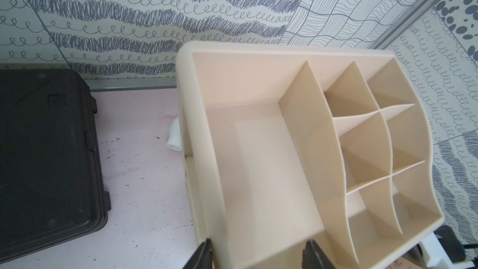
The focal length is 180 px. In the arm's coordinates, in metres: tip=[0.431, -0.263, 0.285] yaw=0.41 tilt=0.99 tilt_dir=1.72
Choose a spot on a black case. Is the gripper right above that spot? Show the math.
Black case: at (55, 204)
Going straight down, the gripper lands at: (235, 250)
Offset right in the image: about -0.182 m
Offset up in the image: about 0.045 m
Image right, in the arm's axes = (cos(yaw), sin(yaw)) = (cos(0.41), sin(0.41)) = (0.917, 0.399)
Image up, in the arm's axes = (-sin(yaw), cos(yaw)) = (-0.399, 0.917)
Move = offset right * image right + offset up * image up = -0.182 * (0.917, 0.399) + 0.045 * (-0.399, 0.917) = (-0.185, -0.031) m
Goal = tip + move = (0.431, -0.263) + (-0.185, -0.031) = (0.246, -0.294) m
Length of the move = sqrt((-0.185)^2 + (-0.031)^2) = 0.188 m
Lined up (within 0.02 m)? 0.188 >= 0.02, so no
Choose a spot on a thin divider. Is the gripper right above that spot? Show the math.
Thin divider: at (304, 107)
Going straight down, the gripper lands at: (235, 250)
Offset right in the image: about 0.044 m
Offset up in the image: about 0.103 m
Image right, in the arm's axes = (cos(yaw), sin(yaw)) = (cos(0.41), sin(0.41)) = (0.917, 0.399)
Image up, in the arm's axes = (-sin(yaw), cos(yaw)) = (-0.399, 0.917)
Move = offset right * image right + offset up * image up = 0.044 * (0.917, 0.399) + 0.103 * (-0.399, 0.917) = (-0.001, 0.112) m
Goal = tip + move = (0.431, -0.263) + (-0.001, 0.112) = (0.430, -0.151) m
Length of the move = sqrt((-0.001)^2 + 0.112^2) = 0.112 m
Lined up (within 0.02 m)? 0.112 >= 0.02, so no
